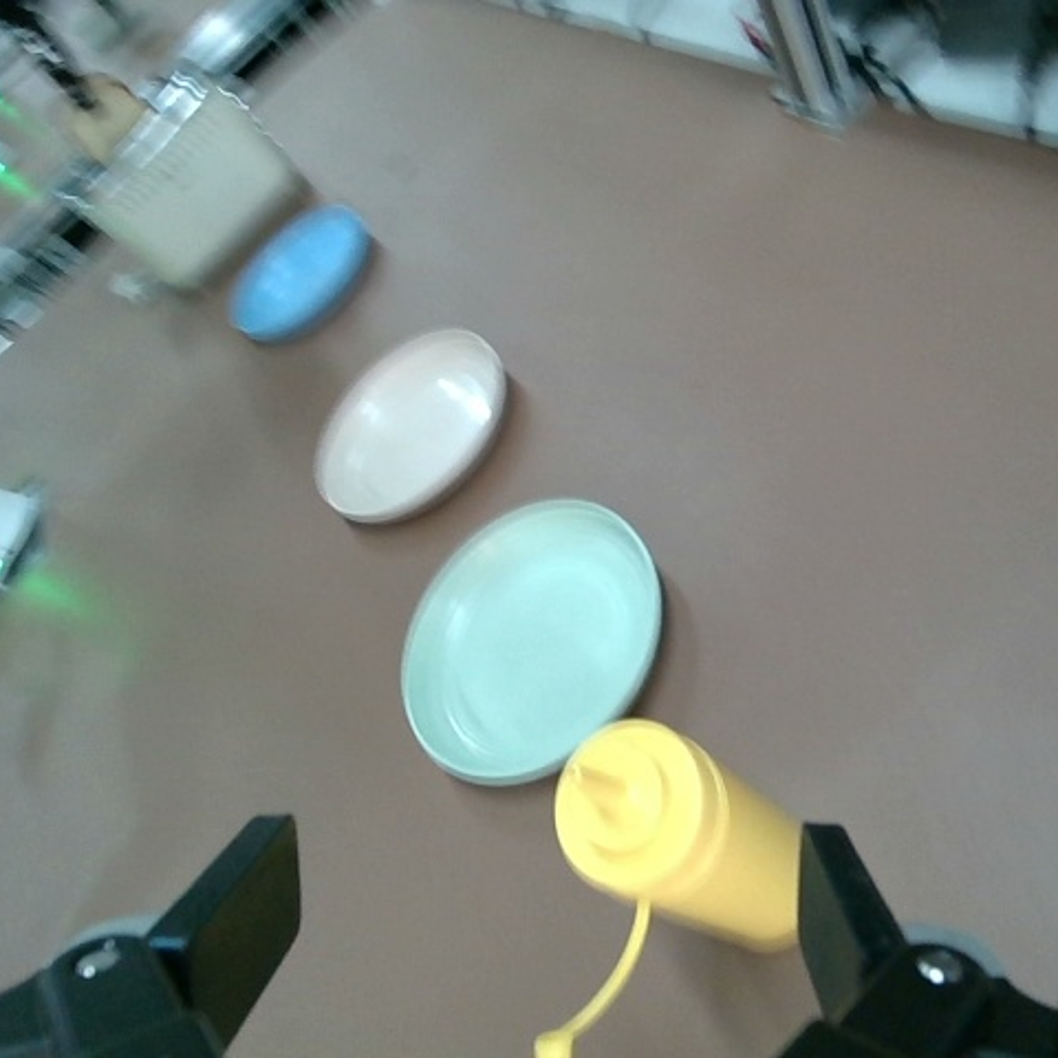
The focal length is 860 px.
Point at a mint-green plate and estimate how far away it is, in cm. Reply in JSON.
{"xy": [536, 627], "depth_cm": 58.6}
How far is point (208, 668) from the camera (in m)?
0.757
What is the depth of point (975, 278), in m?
0.569
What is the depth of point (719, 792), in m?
0.325
